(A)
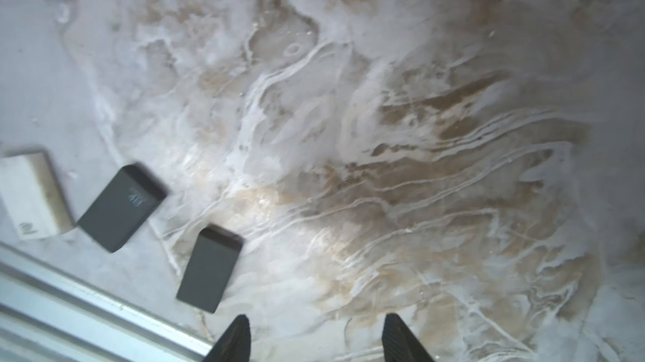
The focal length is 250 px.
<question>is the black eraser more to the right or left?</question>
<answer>Left.</answer>
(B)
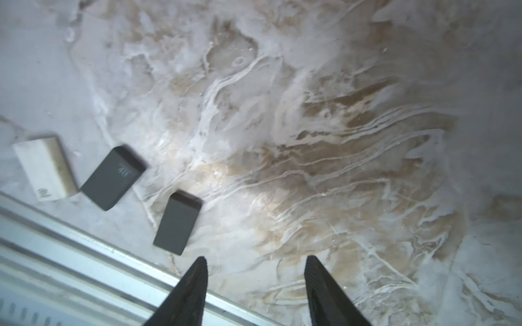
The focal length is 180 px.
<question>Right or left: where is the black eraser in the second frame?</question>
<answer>Left.</answer>
